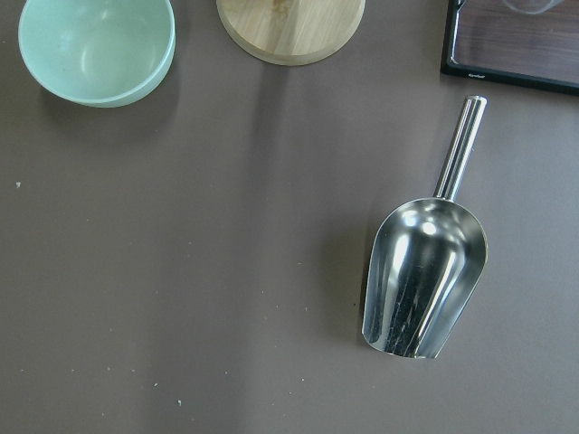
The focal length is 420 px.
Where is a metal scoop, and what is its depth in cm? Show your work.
Position in the image: (429, 250)
Edges: (397, 208), (486, 249)
Span in the image = √((486 - 397)² + (249 - 208)²) = 98 px
True span ≈ 8.3 cm
Depth = focal length · true span / span in the image = 420 · 8.3 / 98 = 35.6 cm
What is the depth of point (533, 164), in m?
0.41
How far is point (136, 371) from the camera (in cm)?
38.2
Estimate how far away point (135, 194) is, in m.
0.40
